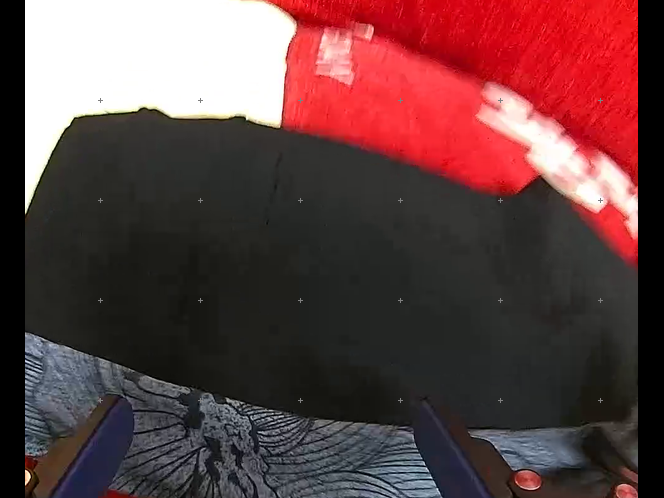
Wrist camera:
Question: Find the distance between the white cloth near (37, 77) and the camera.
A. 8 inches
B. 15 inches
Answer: A. 8 inches

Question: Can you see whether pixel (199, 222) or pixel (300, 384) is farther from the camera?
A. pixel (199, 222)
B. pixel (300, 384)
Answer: A. pixel (199, 222)

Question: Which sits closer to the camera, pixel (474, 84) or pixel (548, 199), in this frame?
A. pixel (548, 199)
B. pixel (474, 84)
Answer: A. pixel (548, 199)

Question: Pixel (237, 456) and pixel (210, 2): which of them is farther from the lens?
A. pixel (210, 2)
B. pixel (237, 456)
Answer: A. pixel (210, 2)

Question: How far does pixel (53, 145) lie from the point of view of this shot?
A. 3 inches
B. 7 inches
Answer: B. 7 inches

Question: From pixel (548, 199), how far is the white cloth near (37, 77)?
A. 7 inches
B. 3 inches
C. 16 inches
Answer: C. 16 inches

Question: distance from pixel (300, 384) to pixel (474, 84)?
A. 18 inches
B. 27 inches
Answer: A. 18 inches

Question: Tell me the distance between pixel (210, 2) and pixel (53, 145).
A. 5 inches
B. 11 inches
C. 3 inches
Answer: B. 11 inches

